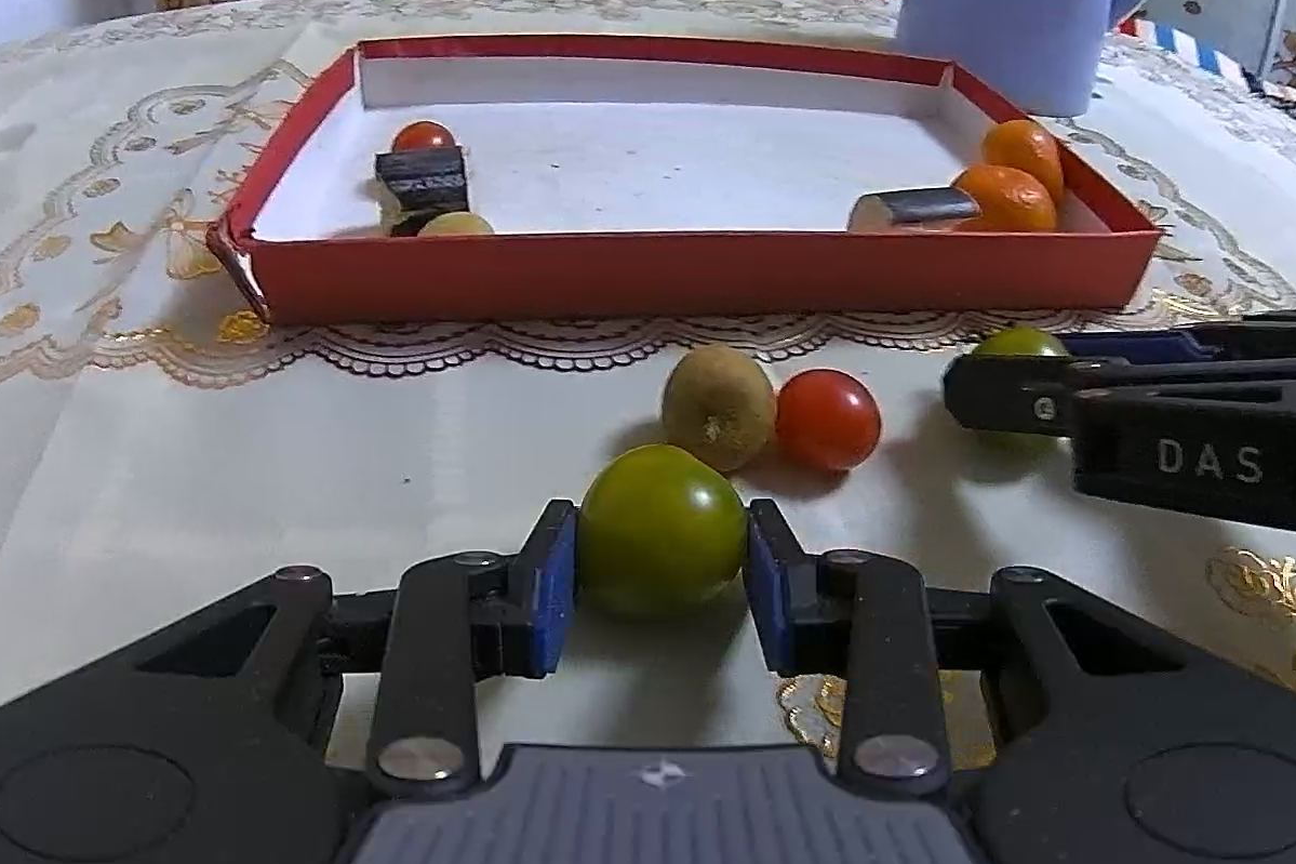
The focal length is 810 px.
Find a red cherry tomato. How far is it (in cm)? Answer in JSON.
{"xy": [828, 419], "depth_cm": 19.0}
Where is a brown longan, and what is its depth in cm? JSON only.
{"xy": [718, 402], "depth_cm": 18.6}
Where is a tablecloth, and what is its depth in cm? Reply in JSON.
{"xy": [129, 429], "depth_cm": 18.5}
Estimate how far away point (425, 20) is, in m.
0.53
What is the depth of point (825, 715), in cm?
14.1
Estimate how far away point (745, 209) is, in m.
0.31
